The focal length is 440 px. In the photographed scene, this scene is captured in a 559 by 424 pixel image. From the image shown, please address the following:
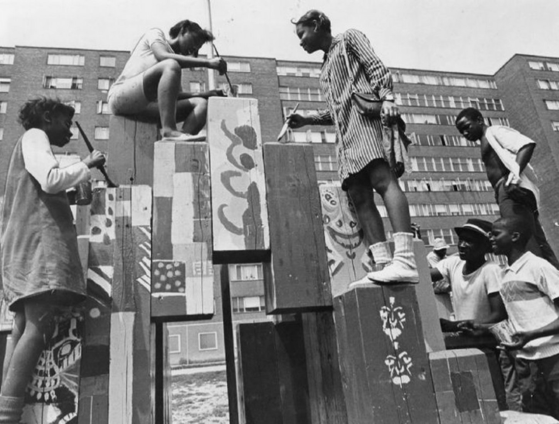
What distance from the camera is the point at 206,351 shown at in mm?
34000

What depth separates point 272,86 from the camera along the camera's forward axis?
4431 cm

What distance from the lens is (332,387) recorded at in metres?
2.79

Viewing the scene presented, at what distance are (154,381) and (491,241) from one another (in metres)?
2.81

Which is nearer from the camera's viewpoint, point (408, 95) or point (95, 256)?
point (95, 256)

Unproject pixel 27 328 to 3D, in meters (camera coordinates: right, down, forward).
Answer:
(-1.37, 0.63, 2.39)

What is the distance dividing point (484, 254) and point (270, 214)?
2163 mm

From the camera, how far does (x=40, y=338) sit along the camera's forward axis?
94.4 inches

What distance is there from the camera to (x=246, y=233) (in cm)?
283

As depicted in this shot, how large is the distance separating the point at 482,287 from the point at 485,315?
23 cm

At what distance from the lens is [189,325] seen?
34562 mm

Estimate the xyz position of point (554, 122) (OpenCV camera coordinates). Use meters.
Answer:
(31.25, -10.17, 50.03)

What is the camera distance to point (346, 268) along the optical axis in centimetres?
290

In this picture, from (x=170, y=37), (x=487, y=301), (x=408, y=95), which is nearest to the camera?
(x=487, y=301)

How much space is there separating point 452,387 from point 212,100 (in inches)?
94.0

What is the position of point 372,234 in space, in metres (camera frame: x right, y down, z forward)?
(0.61, 0.15, 2.91)

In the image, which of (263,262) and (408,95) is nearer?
(263,262)

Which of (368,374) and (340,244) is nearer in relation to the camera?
(368,374)

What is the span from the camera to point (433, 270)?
13.8 ft

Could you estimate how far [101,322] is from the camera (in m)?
2.57

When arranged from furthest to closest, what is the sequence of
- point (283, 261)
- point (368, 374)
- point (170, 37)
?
point (170, 37) > point (283, 261) > point (368, 374)

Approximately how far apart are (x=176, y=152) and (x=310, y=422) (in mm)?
2266

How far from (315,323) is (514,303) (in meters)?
1.32
